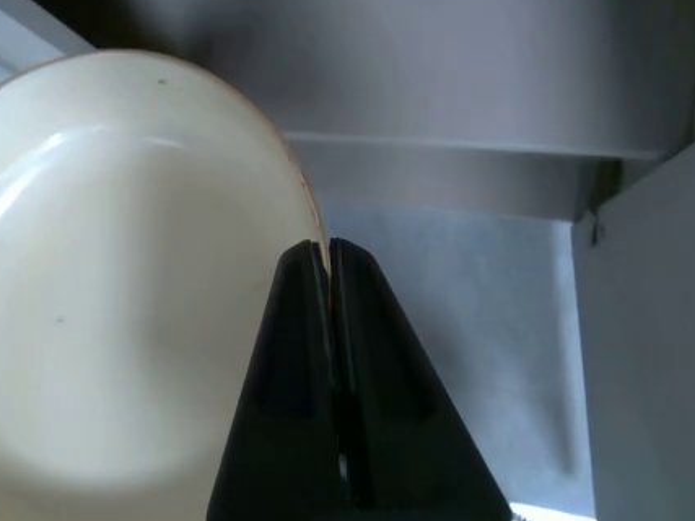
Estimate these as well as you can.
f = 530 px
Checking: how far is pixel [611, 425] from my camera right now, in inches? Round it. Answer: Pixel [611, 425] sits about 22 in away.
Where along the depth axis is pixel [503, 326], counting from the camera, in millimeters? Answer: It's 812 mm away.
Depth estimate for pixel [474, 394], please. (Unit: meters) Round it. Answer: Its depth is about 0.82 m.
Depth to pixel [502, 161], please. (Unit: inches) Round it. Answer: I'd estimate 27 in.
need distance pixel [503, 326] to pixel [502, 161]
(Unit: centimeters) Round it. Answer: Somewhere around 25 cm.
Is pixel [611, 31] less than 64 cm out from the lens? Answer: Yes.
